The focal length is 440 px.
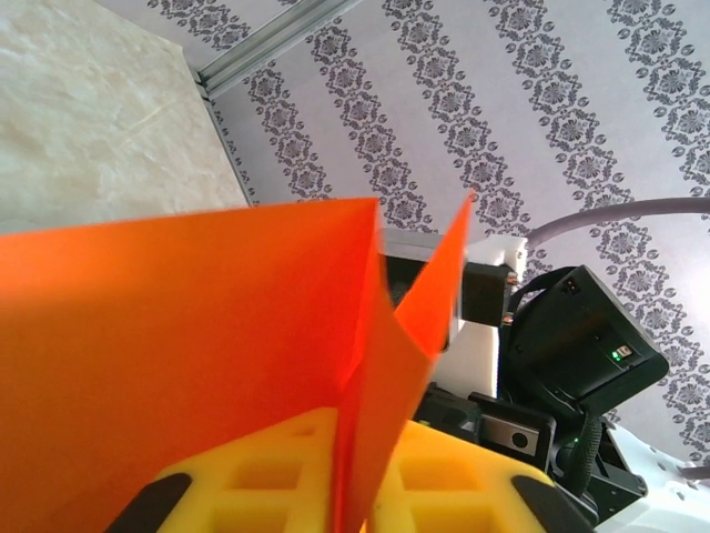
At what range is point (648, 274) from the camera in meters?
0.618

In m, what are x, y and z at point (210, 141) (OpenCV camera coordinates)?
(-0.204, -0.191, 0.647)

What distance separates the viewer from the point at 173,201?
0.511m

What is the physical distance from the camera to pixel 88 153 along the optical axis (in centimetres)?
41.8

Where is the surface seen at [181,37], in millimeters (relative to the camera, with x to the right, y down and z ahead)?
(-250, -349, 649)

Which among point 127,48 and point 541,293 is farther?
point 127,48

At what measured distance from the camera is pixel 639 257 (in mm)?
618

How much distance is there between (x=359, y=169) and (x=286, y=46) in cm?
24.1

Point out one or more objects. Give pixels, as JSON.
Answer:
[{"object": "orange sheet", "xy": [201, 366]}]

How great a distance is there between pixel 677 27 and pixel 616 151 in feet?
0.556

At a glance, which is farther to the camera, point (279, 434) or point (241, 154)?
point (241, 154)

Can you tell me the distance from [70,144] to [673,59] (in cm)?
73.5

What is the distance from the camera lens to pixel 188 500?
0.058m

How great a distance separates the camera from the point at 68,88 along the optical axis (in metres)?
0.428

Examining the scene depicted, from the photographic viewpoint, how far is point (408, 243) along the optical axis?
0.494ft

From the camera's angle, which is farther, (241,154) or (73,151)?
(241,154)

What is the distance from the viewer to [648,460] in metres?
0.271

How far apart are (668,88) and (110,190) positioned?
0.705 metres
